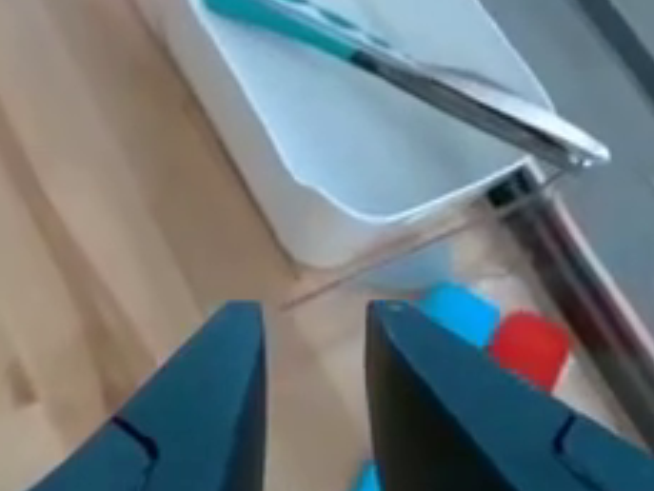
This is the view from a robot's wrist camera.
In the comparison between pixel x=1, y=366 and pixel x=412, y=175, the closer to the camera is pixel x=1, y=366.
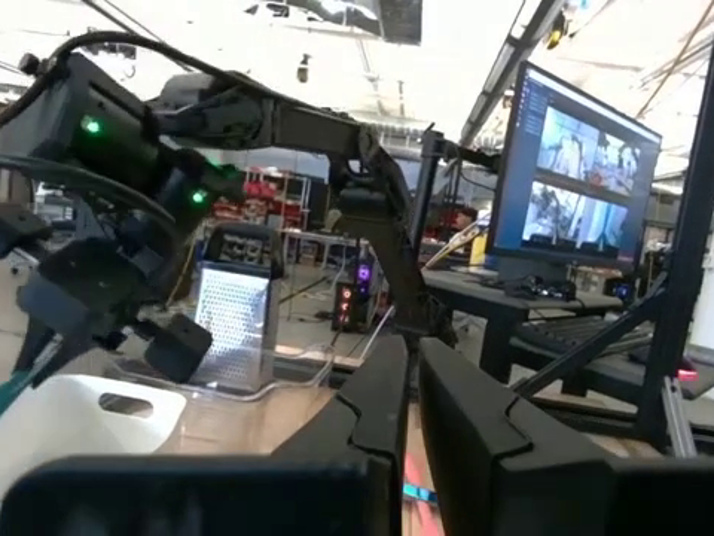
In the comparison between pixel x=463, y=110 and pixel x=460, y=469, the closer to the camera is pixel x=460, y=469.
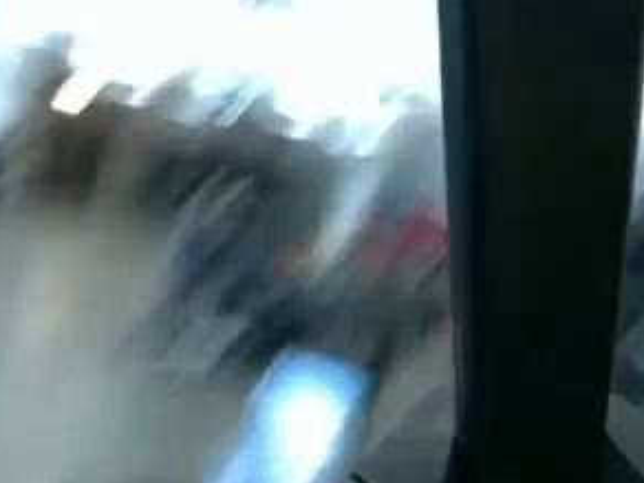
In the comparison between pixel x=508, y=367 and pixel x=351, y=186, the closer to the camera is pixel x=508, y=367.
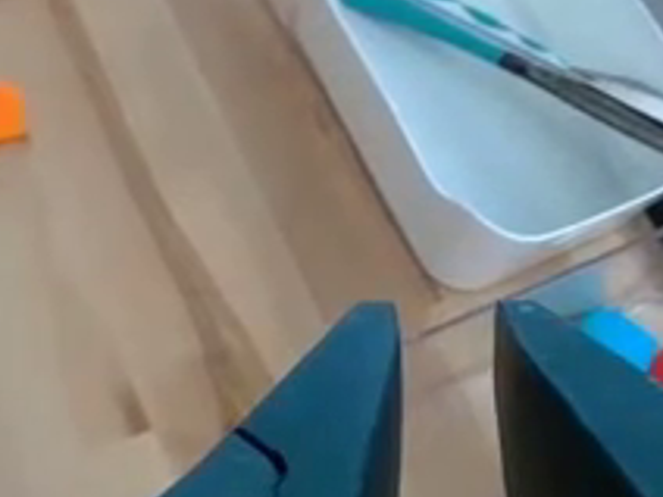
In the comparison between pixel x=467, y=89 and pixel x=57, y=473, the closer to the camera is pixel x=57, y=473.
